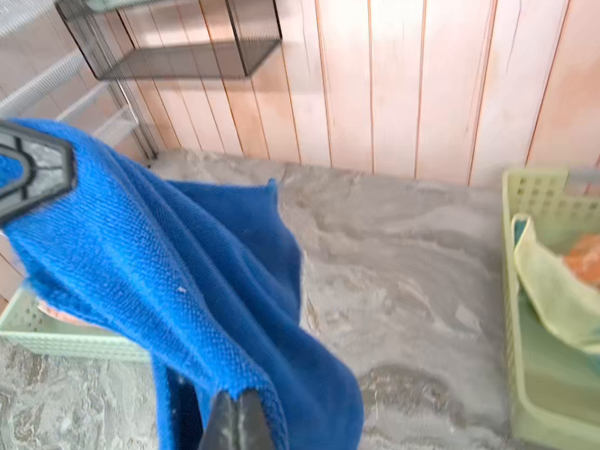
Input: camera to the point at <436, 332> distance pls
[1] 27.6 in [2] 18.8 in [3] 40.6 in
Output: 2
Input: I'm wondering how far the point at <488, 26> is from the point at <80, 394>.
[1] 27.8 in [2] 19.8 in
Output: 1
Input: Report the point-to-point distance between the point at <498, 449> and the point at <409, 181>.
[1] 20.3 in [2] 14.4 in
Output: 2
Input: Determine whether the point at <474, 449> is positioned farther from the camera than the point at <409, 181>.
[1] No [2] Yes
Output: 1
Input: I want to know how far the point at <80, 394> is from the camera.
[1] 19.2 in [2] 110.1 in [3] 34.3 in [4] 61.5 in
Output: 1
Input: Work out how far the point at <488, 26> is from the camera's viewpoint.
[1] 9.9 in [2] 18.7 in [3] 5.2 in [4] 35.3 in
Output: 2
